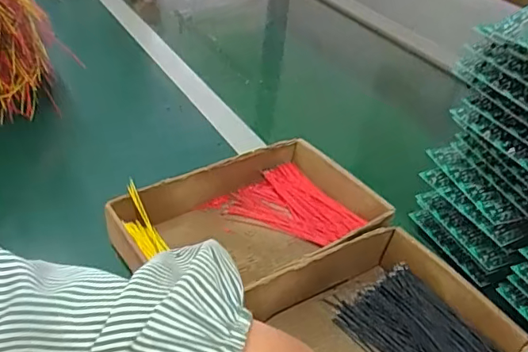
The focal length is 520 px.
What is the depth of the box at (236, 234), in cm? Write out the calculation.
Edge pixels: (123, 262), (361, 181)
Actual size: about 23.6 cm
Size in the image = sqrt((361 - 123)^2 + (262 - 181)^2) = 251 px
Depth = focal length * actual size / size in the image = 520 * 23.6 / 251 = 48.9 cm
